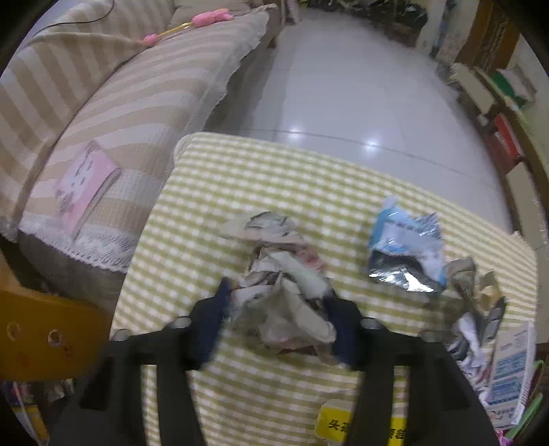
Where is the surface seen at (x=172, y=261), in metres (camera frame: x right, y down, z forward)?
(-0.073, 0.021, 0.137)

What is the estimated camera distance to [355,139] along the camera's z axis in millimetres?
754

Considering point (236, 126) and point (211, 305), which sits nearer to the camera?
point (211, 305)

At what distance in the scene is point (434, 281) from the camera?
0.096 m

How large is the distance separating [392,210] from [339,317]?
0.076 m

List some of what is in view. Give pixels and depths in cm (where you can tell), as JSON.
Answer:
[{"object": "printed box", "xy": [511, 374]}, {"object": "crumpled paper wad", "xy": [285, 302], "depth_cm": 8.9}, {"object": "yellow packet", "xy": [331, 425]}]

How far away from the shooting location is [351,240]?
0.458 feet

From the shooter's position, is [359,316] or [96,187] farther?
[96,187]

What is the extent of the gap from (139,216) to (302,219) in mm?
243

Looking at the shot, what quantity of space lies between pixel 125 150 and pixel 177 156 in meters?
0.186

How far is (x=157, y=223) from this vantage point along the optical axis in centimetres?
14.7

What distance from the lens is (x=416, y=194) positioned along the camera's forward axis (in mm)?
152

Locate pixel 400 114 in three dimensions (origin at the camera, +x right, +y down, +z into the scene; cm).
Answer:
(65.6, -60.8, 82.8)

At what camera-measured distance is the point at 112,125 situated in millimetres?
296

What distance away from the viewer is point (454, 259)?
0.131m

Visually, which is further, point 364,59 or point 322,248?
point 364,59

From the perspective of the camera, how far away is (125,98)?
336mm

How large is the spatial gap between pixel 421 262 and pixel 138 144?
378 mm
